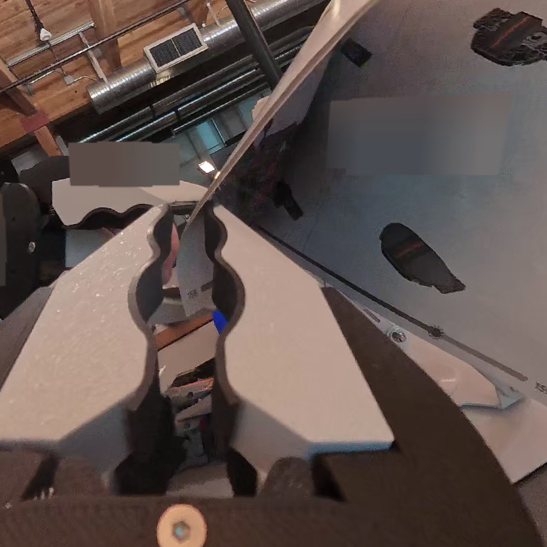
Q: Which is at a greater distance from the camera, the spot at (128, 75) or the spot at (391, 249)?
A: the spot at (128, 75)
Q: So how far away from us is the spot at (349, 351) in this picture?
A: 85 millimetres
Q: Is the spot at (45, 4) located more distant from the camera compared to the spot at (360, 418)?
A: yes
